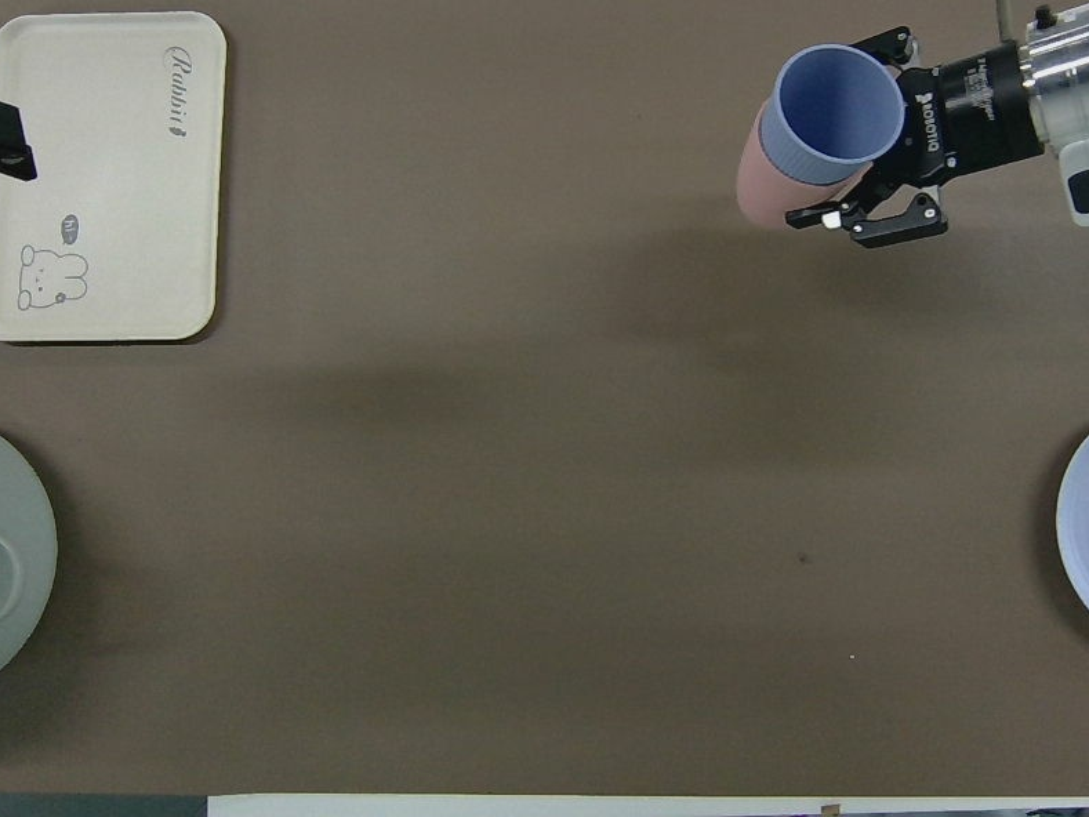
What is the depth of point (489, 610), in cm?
83.2
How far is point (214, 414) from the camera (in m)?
0.844
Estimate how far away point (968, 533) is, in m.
0.838
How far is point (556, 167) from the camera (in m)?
0.879
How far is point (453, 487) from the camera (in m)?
0.842
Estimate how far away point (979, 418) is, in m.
0.848
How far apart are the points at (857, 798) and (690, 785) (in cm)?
14.4
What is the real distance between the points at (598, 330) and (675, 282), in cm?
8.3
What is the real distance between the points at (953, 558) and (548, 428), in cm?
37.7
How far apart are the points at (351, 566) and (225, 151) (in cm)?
39.4
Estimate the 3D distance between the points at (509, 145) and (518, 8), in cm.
13.2
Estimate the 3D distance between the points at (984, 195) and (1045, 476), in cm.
26.0
